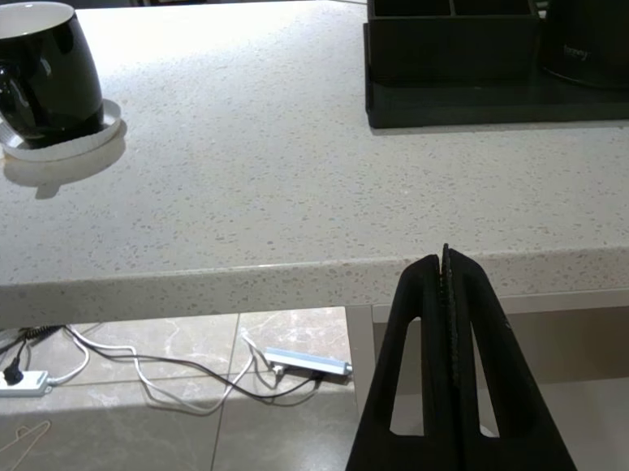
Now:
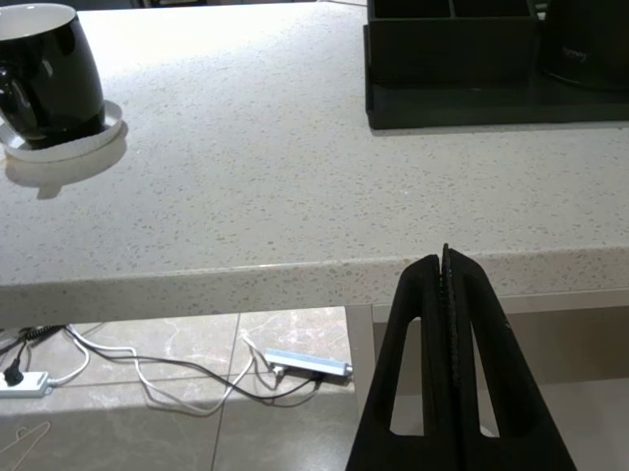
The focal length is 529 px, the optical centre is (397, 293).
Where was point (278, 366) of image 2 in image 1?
[278, 365]
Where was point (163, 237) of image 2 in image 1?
[162, 236]
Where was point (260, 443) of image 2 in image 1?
[260, 442]
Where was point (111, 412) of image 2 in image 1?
[111, 411]
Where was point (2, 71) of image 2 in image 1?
[0, 70]
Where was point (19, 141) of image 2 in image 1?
[17, 140]
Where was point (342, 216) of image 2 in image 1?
[342, 216]
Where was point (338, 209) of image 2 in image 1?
[337, 209]
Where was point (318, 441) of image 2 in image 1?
[318, 440]
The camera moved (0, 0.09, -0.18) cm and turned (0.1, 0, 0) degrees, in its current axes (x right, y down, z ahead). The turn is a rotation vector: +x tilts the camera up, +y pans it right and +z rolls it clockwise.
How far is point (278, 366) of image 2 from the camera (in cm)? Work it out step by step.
In image 1: (278, 365)
Lens distortion: small
With the camera's turn undone = (278, 365) rotated by (-0.1, 0, 0) degrees = (278, 366)
Parallax in x = 278 - 278 = 0 px, too small to triangulate
Depth ~ 143.3 cm
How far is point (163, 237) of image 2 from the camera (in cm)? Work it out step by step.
In image 1: (162, 236)
Lens distortion: small
With the camera's turn undone = (162, 236) rotated by (-0.1, 0, 0) degrees = (162, 237)
Parallax in x = 162 - 163 = -1 px, too small to triangulate
Depth ~ 35.2 cm
